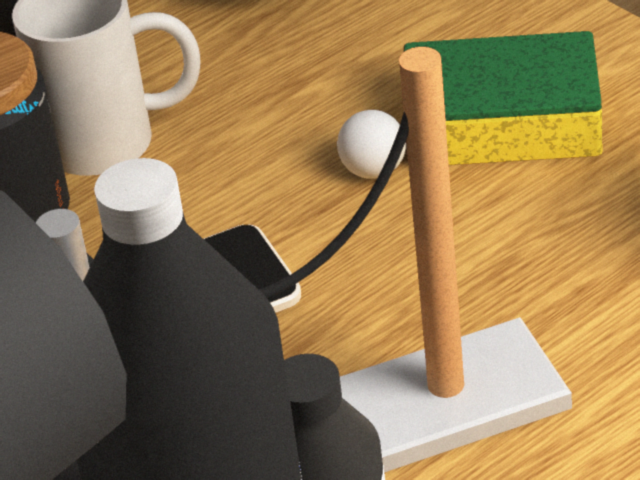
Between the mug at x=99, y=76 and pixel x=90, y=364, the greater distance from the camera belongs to the mug at x=99, y=76.
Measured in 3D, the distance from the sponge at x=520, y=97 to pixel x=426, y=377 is 21.0cm.
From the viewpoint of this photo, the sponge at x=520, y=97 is 124.9cm away.
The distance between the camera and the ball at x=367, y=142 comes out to 124.1cm.
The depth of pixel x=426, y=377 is 111.8cm.
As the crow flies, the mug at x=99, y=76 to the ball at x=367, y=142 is 16.0cm.
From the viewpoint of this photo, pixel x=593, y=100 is 124.0cm away.
